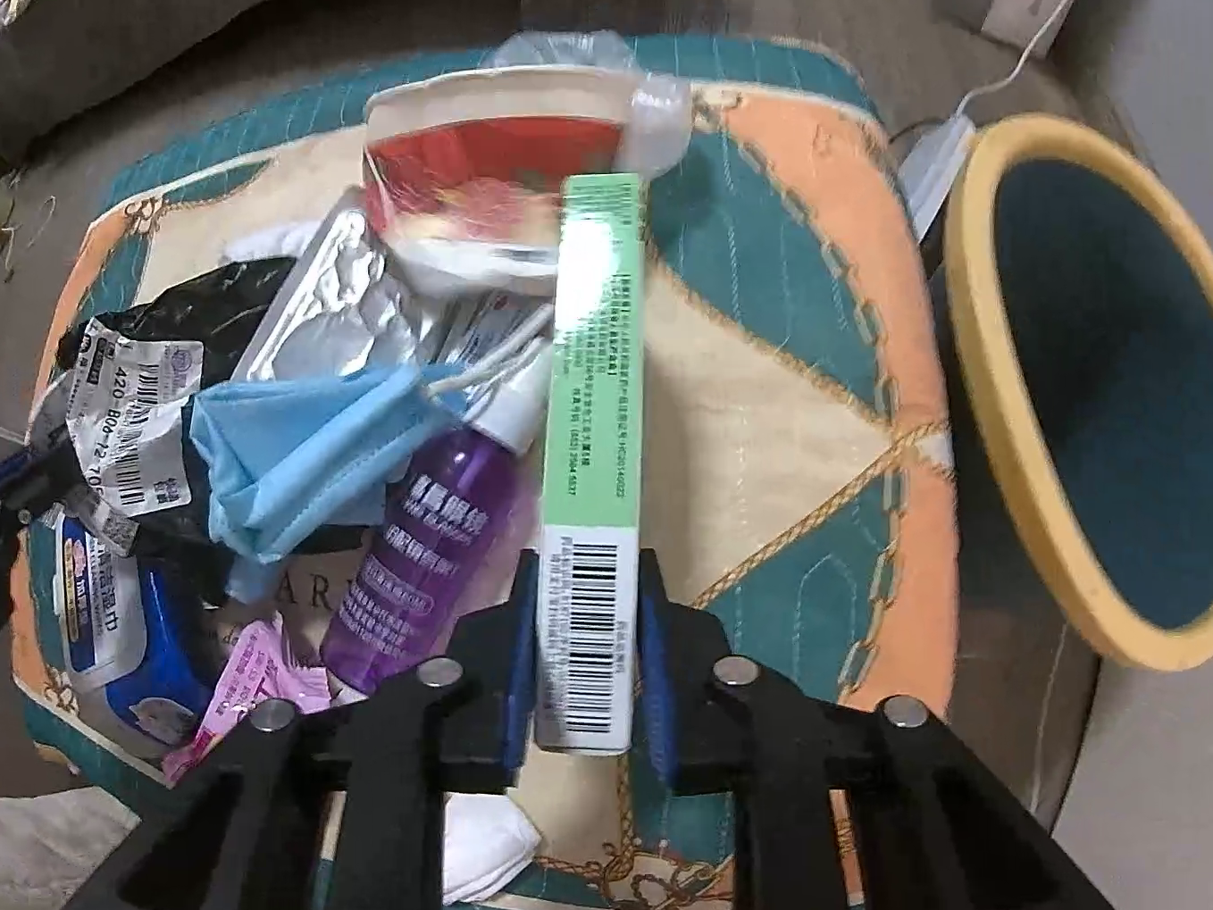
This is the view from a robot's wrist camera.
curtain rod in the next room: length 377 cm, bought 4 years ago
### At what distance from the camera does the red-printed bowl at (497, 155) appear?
160 mm

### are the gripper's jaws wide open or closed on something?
closed on a box

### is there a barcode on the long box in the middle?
yes, there is

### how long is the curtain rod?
the curtain rod is 377 cm long.

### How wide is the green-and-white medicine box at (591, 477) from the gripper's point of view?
18 mm

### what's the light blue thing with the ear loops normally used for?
covering the nose and mouth

